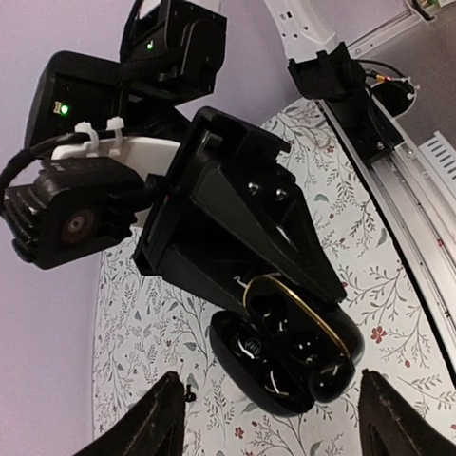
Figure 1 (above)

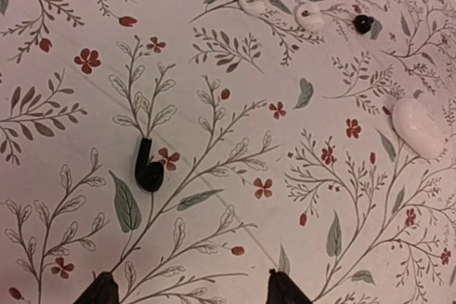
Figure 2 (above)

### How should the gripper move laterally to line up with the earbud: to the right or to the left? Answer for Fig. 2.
Left.

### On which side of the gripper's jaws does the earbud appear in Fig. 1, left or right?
Right.

